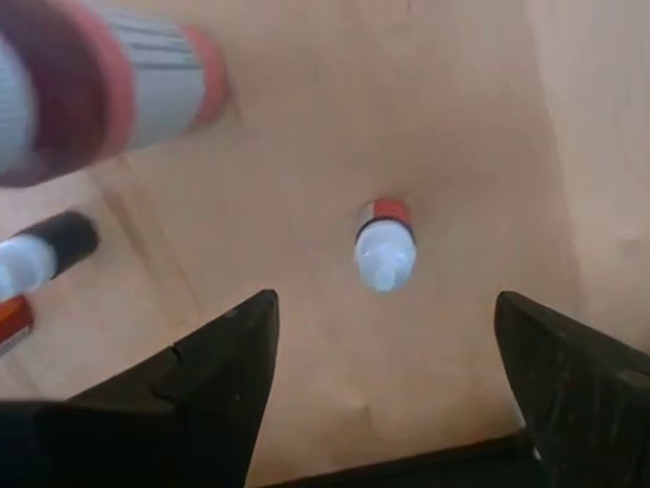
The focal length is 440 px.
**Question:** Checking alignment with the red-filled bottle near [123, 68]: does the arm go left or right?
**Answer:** Left

